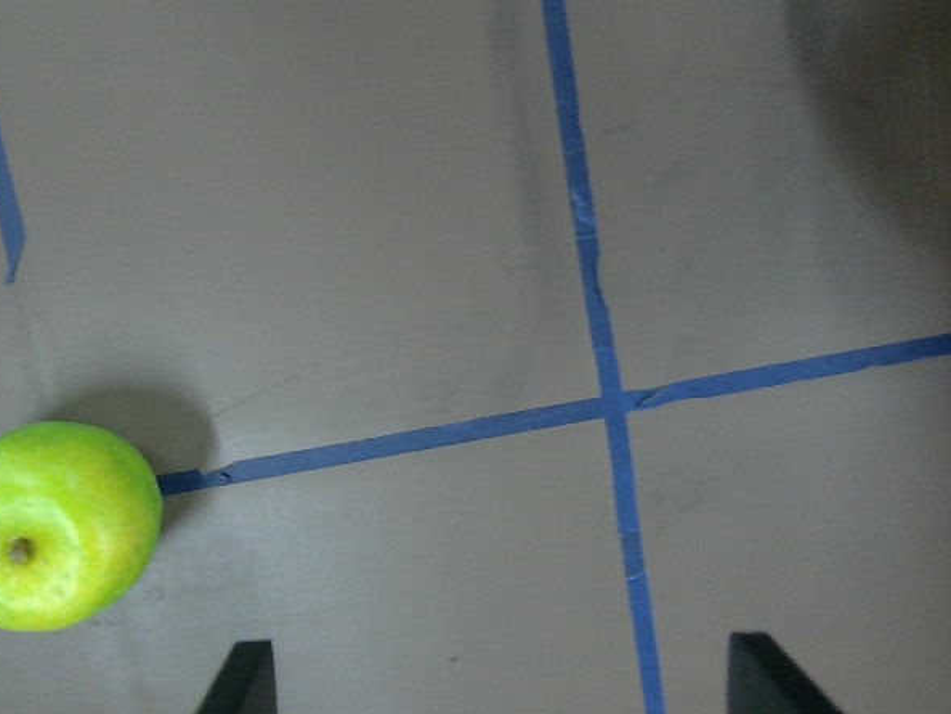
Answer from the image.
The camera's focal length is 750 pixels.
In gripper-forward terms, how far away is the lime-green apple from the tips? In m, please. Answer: about 0.113 m
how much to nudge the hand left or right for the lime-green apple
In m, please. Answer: left by 0.158 m
